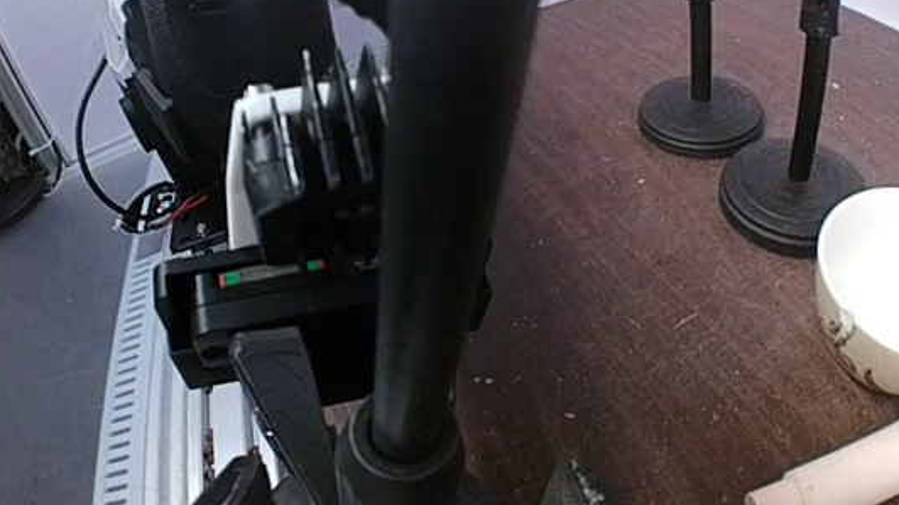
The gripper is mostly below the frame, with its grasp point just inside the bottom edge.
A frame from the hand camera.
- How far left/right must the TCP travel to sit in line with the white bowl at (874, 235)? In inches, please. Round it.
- 10 in right
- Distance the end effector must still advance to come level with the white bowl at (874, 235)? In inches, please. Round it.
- Roughly 6 in
